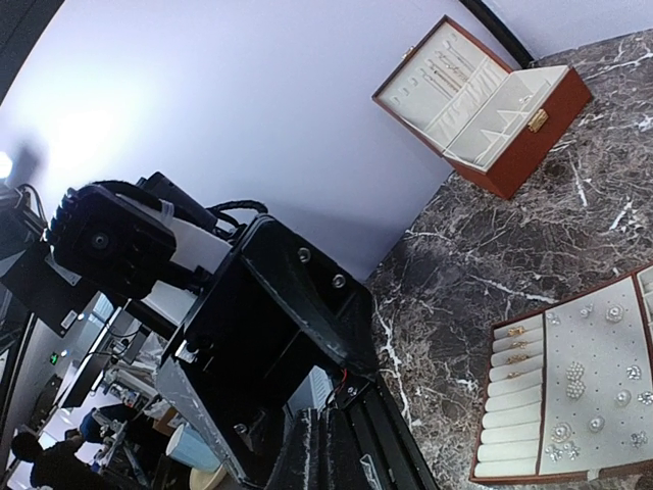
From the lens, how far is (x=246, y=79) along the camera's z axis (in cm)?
62.8

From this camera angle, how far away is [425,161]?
707 mm

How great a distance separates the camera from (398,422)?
36.3 centimetres

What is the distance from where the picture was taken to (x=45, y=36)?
1.713ft

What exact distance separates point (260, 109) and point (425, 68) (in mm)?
329

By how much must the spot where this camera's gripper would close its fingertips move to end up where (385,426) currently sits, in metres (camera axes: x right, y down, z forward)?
(0.081, 0.164, 0.282)

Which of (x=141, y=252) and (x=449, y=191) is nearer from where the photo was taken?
(x=141, y=252)

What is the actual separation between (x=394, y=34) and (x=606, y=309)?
66.3 centimetres

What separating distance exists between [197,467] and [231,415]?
2.176 feet

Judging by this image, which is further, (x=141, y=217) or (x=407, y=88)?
(x=407, y=88)

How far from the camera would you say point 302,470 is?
0.064 m

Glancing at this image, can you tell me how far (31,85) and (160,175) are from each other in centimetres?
70.4

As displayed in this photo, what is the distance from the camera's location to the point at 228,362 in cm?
16.3

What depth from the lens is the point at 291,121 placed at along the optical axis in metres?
0.659

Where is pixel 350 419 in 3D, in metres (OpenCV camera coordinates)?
(0.046, 0.239, 0.442)

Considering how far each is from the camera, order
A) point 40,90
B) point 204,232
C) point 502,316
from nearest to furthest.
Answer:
point 204,232 → point 502,316 → point 40,90

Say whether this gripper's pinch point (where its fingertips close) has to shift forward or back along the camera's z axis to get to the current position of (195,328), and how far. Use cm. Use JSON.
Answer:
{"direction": "forward", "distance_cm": 6.1}

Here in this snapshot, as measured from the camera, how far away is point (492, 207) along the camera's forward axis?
18.60 inches

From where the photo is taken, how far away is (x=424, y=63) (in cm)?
57.5

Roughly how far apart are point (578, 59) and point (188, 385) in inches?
29.53

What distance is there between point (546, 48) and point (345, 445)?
883 millimetres

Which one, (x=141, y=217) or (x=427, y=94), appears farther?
(x=427, y=94)

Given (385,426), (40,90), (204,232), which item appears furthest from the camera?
(40,90)

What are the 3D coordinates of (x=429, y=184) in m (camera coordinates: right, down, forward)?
(0.241, -0.132, 0.718)

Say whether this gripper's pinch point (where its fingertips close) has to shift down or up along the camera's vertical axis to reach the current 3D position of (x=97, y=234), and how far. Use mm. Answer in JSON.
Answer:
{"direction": "up", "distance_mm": 57}

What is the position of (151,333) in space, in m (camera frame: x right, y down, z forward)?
(-0.430, 0.227, 0.821)

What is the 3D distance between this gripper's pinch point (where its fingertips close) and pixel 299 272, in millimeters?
59
